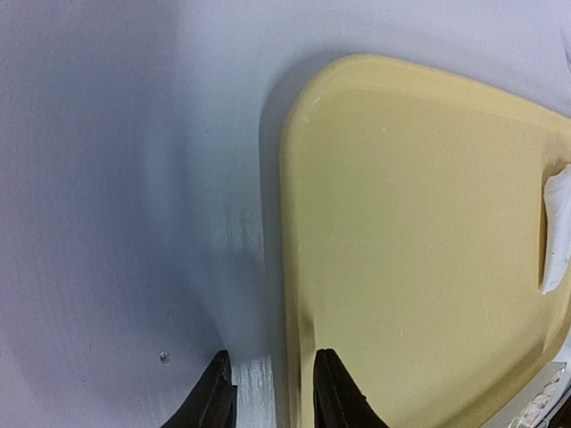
Determine, in the wrist camera frame, whether the TCP must shift up or down to point straight at the yellow board near <401, 242>.
(A) up
(B) down
Answer: (A)
Along the gripper's pointing direction, would the yellow board near <401, 242> lie beyond a 3.3 inches advance?
(A) No
(B) Yes
Answer: (A)
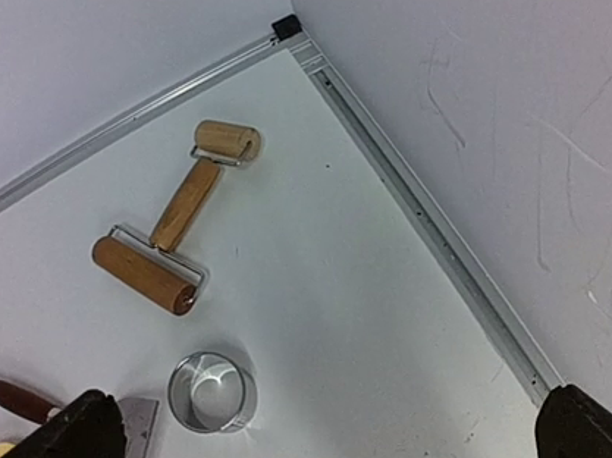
Determine, in the wrist camera frame, whether the TCP must shift up or down to point straight at the dark handle near <19, 400>.
(A) up
(B) down
Answer: (B)
Along the gripper's pointing direction, would the dark handle near <19, 400> lie beyond a 3.4 inches advance?
(A) Yes
(B) No
Answer: (A)
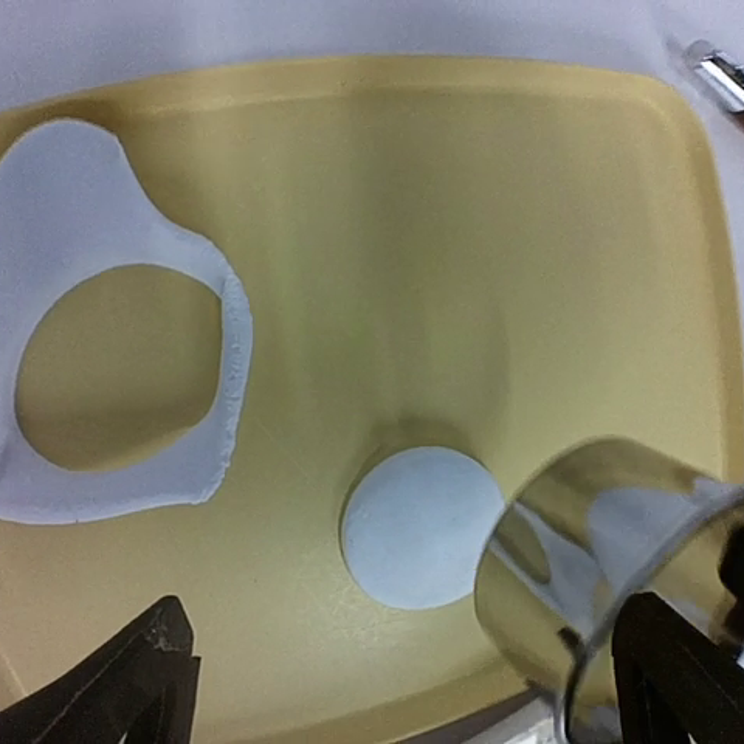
Determine, in the wrist camera frame, whether the TCP must shift up or down to point straight at the leftover dough sheet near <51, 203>.
(A) down
(B) up
Answer: (B)
Along the gripper's pointing direction, would the leftover dough sheet lie beyond a 4 inches advance?
(A) No
(B) Yes
Answer: (A)
